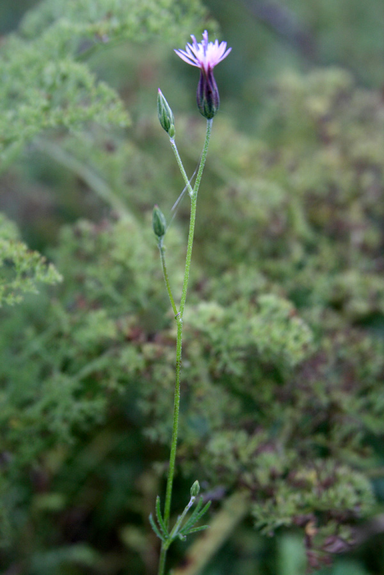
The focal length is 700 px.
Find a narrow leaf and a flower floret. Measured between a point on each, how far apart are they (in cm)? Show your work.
Narrow leaf: at (160, 519), depth ≈ 18.2 cm
Flower floret: at (204, 53), depth ≈ 18.0 cm
Gap across the image ≈ 12.2 cm
Depth gap = 18.2 - 18.0 = 0.2 cm
Total distance = √(gap across the image² + depth gap²) = √(12.2² + 0.2²) = 12.2 cm
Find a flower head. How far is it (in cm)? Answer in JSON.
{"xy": [206, 66], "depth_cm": 17.8}
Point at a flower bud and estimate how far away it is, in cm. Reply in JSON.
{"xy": [165, 115], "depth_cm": 17.9}
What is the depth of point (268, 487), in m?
0.220
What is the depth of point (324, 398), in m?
0.243
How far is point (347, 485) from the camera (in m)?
0.216
